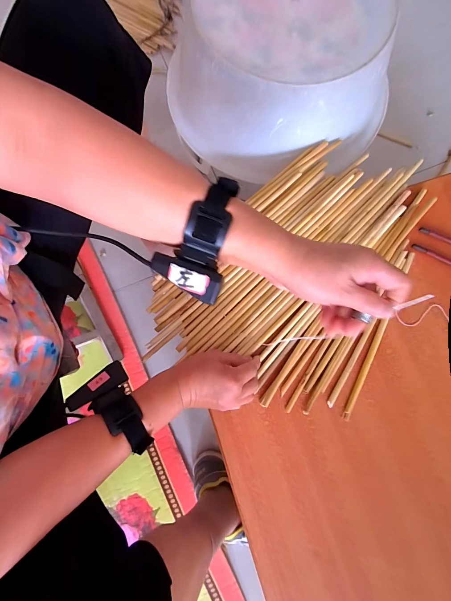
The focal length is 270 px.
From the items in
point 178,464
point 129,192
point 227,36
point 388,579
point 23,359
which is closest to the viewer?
point 129,192

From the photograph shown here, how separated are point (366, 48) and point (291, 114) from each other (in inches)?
5.75

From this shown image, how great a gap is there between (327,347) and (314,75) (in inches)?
17.01

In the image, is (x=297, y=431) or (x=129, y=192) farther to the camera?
(x=297, y=431)

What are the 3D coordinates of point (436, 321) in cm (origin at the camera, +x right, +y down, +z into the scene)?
(34.6, 3.5, 44.5)

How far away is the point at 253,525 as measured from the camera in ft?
1.30

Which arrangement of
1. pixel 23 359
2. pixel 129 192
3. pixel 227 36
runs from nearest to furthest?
pixel 129 192
pixel 23 359
pixel 227 36

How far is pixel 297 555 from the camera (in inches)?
15.35

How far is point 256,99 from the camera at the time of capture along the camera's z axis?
0.44m

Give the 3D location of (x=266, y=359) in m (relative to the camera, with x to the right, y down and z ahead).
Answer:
(0.064, 0.093, 0.427)

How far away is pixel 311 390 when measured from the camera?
42.3 cm

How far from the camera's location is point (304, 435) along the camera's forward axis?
415 mm

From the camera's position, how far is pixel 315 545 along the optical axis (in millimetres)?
393

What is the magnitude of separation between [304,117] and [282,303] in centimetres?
32.0

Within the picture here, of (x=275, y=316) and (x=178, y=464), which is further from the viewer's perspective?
(x=178, y=464)

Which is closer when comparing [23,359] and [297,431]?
[23,359]

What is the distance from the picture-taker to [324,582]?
386mm

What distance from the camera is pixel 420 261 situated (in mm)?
472

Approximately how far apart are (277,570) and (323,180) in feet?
2.01

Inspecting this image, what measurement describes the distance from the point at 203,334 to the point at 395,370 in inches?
12.23

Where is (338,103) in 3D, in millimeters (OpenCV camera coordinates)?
(188, -328, 454)

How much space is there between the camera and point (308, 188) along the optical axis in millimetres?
483

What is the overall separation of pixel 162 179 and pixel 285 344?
30.2 centimetres
